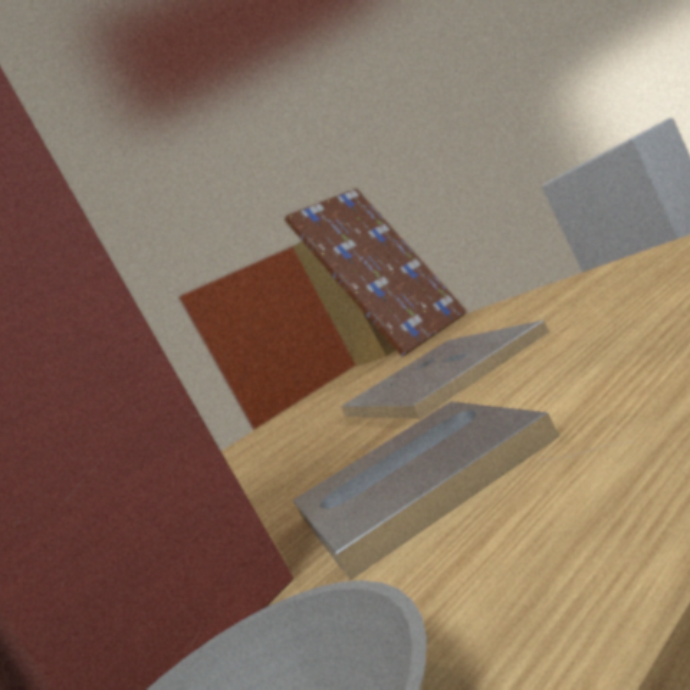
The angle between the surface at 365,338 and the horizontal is 90°.
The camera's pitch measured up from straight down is 85°.
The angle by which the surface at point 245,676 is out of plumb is 51°.
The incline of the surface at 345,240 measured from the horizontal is 69°.
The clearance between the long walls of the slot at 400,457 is 2 centimeters.
